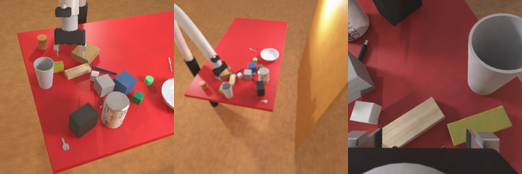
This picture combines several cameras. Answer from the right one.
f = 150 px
shallower of the point at (501, 115) and the plug @ (363, 50) ... the point at (501, 115)
distance from camera to the point at (489, 47) ... 20.0 cm
the point at (506, 143) camera range ... 21.1 cm
the cup @ (500, 51) camera distance ... 19.9 cm
